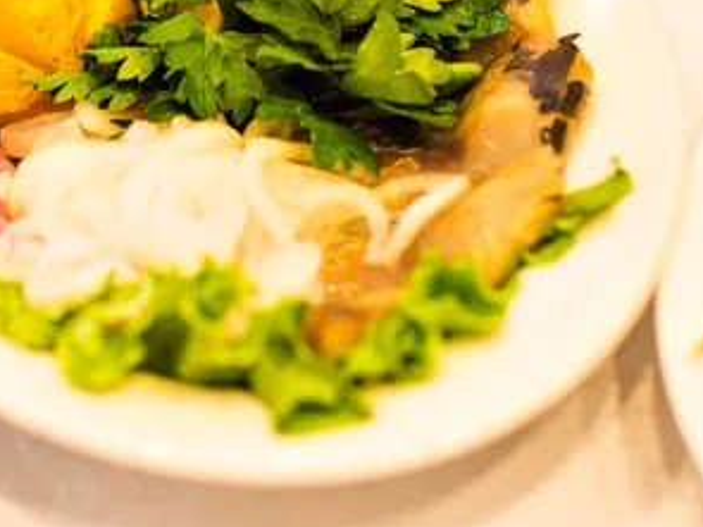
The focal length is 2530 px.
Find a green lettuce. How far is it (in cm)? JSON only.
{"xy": [179, 306], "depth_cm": 57.9}
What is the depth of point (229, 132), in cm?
62.4
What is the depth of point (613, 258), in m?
0.593
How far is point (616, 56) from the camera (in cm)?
64.9
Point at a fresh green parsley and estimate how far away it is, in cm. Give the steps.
Pixel: (296, 20)
Opposite edges: (39, 82), (501, 5)
Size in the image = sqrt((501 - 39)^2 + (82 - 5)^2) = 468 px
Actual size: about 11.7 cm
Depth = focal length * actual size / size in the image = 2530 * 11.7 / 468 = 63.2 cm
